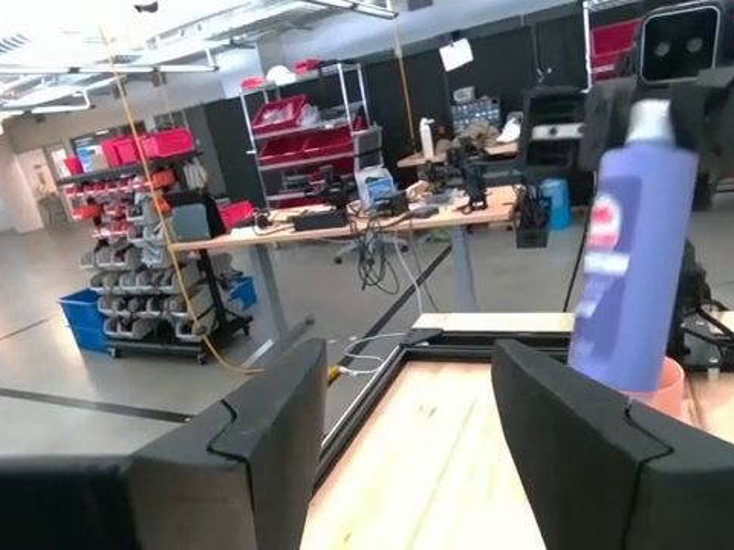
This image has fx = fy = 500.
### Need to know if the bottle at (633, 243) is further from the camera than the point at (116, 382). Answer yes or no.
No

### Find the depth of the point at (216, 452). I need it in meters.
0.06

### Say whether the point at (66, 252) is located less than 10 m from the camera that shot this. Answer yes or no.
Yes

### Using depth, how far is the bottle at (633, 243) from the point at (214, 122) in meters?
5.62

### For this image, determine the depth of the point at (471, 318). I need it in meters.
0.90

